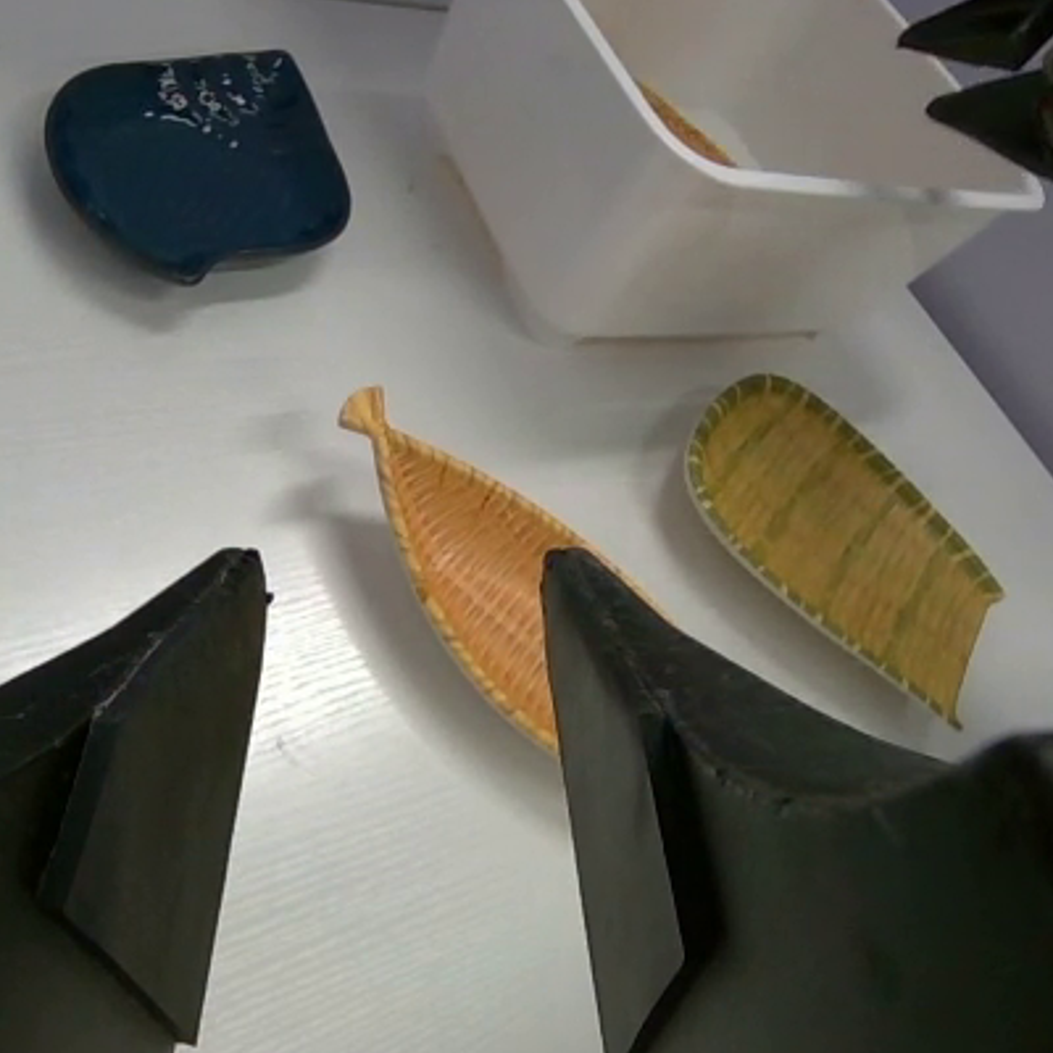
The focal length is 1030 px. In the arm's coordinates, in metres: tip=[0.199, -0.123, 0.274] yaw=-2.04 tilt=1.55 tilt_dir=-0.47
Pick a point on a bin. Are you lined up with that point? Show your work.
Bin: at (722, 206)
Where the gripper would land if it went straight down: (103, 954)
Error right in the image ≈ 0.211 m
Error up in the image ≈ 0.327 m
Image right, in the arm's axes = (cos(yaw), sin(yaw)) = (cos(-2.04), sin(-2.04)) = (-0.452, -0.892)
Image up, in the arm's axes = (-sin(yaw), cos(yaw)) = (0.892, -0.452)
Move = error right * image right + error up * image up = 0.211 * (-0.452, -0.892) + 0.327 * (0.892, -0.452) = (0.196, -0.336) m
Goal = tip + move = (0.199, -0.123) + (0.196, -0.336) = (0.395, -0.459) m
Length of the move = sqrt(0.196^2 + (-0.336)^2) = 0.389 m
Lined up (within 0.02 m)? 0.389 >= 0.02, so no
